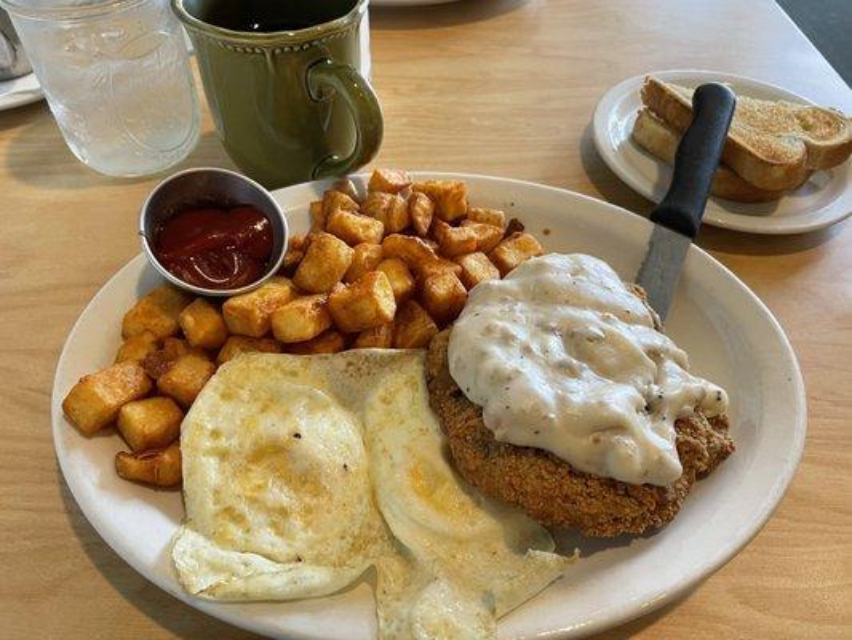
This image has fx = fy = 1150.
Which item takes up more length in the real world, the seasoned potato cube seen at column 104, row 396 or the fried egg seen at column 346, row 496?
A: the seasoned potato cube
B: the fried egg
B: the fried egg
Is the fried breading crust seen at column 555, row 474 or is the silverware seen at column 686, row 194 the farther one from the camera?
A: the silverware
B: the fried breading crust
A: the silverware
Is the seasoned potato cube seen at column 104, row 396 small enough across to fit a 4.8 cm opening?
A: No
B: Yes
B: Yes
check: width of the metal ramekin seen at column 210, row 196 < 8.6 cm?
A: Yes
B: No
A: Yes
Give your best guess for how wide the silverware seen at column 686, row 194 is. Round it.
2 cm
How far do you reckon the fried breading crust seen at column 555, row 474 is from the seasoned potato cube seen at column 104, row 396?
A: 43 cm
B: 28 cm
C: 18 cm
C: 18 cm
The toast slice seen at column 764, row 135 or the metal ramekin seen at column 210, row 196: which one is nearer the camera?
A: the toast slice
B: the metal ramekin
B: the metal ramekin
